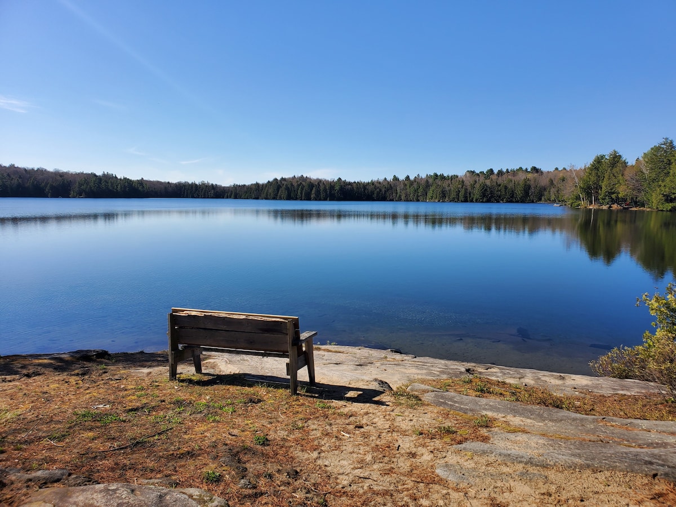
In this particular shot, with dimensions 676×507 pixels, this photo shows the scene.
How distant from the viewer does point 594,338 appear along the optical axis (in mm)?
13172

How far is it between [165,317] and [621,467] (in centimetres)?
1432

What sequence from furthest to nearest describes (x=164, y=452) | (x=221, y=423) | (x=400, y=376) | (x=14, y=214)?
(x=14, y=214) > (x=400, y=376) > (x=221, y=423) > (x=164, y=452)

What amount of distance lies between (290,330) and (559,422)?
401cm

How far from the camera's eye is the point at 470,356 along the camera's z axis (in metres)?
11.4

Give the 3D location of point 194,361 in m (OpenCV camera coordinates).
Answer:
(-2.69, 2.03, 7.38)

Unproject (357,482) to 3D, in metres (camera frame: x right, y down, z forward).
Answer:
(0.19, 2.28, 3.93)

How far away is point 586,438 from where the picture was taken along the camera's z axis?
186 inches

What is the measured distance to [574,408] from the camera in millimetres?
6188

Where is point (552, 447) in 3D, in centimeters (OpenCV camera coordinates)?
(242, 219, 443)

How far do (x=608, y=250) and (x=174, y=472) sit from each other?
3672 cm

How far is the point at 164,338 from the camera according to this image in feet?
41.8

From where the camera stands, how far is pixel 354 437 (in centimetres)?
494

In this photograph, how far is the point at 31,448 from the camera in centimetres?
430

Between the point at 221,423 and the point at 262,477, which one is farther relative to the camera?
the point at 221,423

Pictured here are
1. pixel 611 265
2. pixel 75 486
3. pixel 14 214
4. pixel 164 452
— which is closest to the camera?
pixel 75 486

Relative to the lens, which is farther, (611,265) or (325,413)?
(611,265)

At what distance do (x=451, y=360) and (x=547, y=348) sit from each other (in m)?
3.56

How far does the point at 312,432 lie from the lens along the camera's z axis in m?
5.07

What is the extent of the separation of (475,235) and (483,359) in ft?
110

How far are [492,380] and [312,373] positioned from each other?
3.71 meters

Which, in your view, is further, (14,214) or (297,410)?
(14,214)

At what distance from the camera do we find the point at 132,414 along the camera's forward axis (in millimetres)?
5426
